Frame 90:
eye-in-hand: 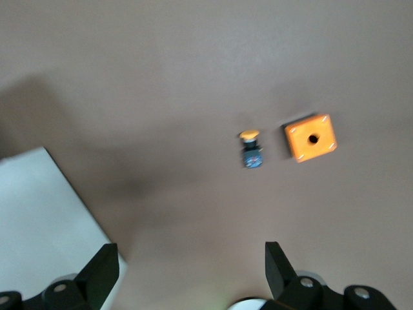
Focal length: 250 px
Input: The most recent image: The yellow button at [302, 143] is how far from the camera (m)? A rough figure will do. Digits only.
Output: 0.49
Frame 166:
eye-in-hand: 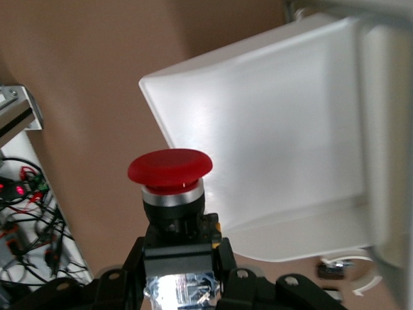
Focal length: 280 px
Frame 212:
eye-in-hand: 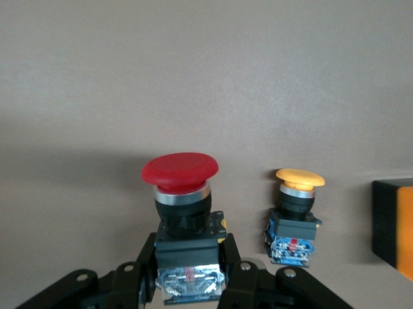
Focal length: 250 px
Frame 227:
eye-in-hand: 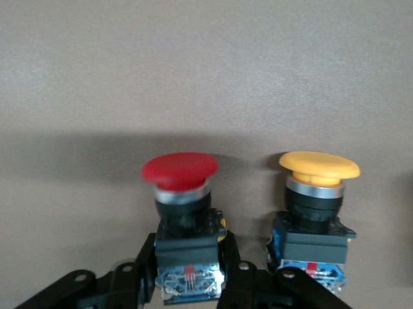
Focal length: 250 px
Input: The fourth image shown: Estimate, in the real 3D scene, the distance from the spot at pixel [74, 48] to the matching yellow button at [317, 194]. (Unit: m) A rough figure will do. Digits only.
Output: 0.15
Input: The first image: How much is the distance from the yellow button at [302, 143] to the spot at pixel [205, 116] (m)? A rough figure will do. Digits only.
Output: 0.20
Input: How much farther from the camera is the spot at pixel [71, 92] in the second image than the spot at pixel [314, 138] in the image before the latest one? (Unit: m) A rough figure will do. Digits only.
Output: 0.21
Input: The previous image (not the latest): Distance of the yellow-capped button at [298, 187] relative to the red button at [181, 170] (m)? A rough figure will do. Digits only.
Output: 0.11
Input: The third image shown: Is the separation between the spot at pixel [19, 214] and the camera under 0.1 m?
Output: No.
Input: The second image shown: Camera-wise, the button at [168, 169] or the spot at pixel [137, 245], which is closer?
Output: button at [168, 169]
